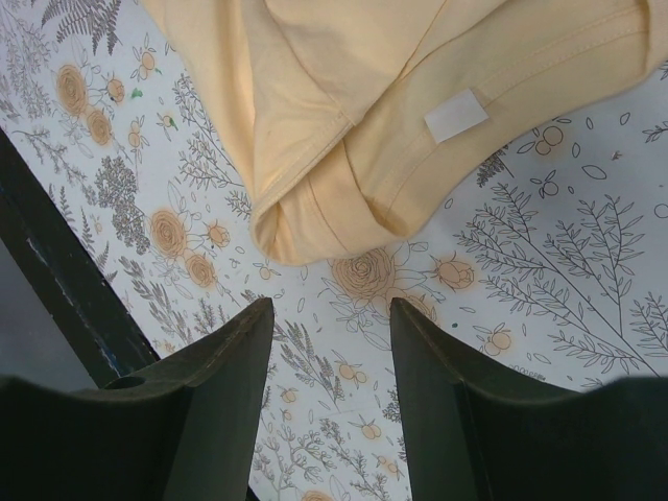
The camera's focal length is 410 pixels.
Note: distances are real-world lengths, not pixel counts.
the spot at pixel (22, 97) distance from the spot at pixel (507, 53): 416 millimetres.
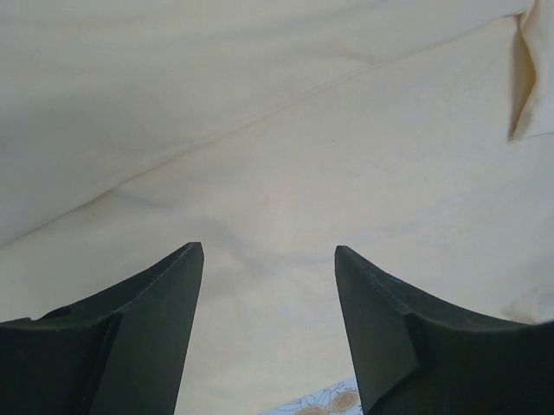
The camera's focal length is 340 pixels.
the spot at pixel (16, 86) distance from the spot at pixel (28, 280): 118 millimetres.
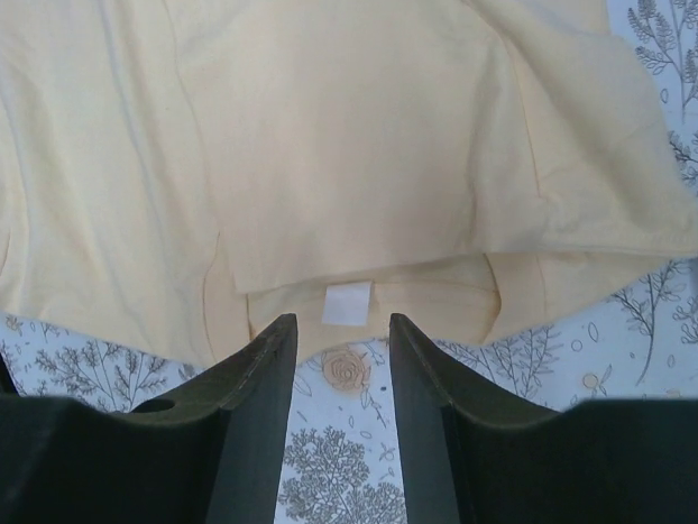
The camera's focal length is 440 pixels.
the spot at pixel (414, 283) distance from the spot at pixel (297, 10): 159 millimetres.
